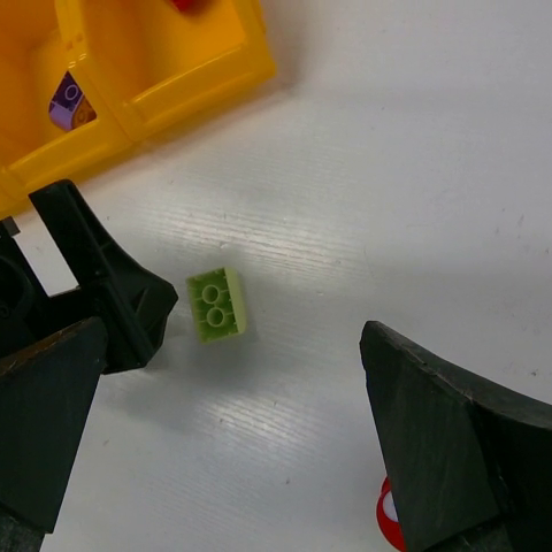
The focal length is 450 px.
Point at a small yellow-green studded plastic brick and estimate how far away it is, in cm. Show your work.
Location: (216, 296)
Opposite edges: (209, 272), (225, 337)
Apparent span = √((225 - 209)² + (337 - 272)²) = 67 px
Physical span ≈ 4.6 cm
Depth = focal length × physical span / apparent span = 450 × 4.6 / 67 = 30.9 cm
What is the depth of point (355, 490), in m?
0.28
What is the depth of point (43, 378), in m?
0.11
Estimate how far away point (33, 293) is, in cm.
20.8
